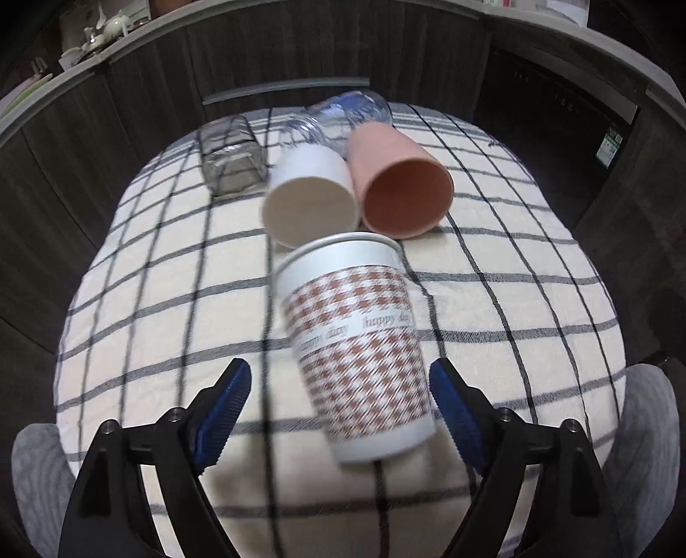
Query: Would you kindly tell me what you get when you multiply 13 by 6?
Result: Multiplying 13 by 6 gives 78.
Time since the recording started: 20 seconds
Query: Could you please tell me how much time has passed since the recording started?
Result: 20 seconds have passed since the recording started.
Query: the white cup @ (309, 198) or the pink cup @ (399, 185) nearer to camera
Result: the white cup
Query: Work out how far the paper cup @ (356, 339) is from the camera's viewpoint.
Result: 0.100 m
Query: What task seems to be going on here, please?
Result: Picking up or placing a cup
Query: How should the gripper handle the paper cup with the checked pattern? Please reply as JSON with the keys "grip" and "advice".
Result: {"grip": "gentle", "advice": "Hold it by its sides and avoid squeezing hard, as paper can crumple."}
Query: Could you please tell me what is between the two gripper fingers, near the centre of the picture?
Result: A checked paper cup
